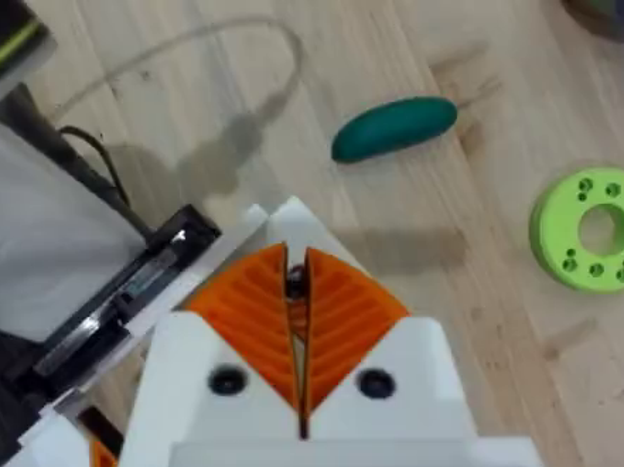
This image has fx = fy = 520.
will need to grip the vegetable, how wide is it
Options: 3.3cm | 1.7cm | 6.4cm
3.3cm

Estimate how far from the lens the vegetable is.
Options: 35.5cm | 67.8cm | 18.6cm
35.5cm

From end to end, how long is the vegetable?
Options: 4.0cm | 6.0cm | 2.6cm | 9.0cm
9.0cm

